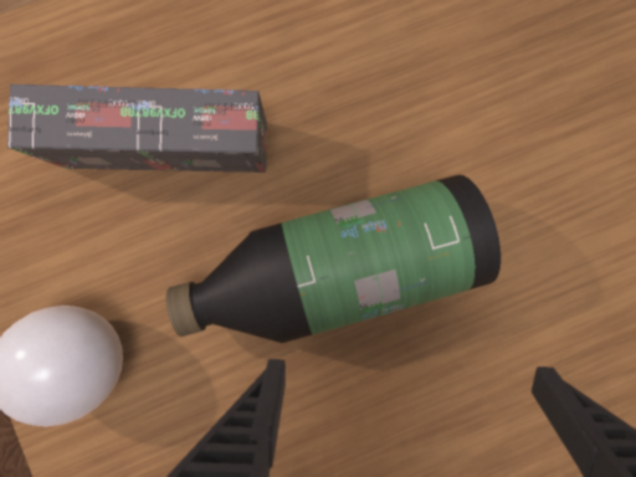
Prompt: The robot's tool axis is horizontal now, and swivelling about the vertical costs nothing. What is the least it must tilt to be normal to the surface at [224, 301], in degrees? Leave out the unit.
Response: 59

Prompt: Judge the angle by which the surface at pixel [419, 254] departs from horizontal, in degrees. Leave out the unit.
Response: 6

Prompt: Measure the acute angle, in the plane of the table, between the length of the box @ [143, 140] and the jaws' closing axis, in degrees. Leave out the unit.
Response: 0

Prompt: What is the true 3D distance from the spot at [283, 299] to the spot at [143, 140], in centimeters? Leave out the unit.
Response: 11.5

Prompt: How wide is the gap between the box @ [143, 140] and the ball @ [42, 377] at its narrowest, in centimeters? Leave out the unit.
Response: 8.7

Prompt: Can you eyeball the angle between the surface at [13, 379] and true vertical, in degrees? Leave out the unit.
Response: 81

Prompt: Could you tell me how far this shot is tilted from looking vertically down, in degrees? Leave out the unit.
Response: 3

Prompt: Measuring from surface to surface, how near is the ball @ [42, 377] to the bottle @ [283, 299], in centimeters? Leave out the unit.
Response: 3.9

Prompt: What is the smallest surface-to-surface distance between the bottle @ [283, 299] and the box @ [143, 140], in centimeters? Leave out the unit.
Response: 3.8

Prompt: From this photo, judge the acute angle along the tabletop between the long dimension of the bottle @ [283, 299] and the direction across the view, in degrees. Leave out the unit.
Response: 16

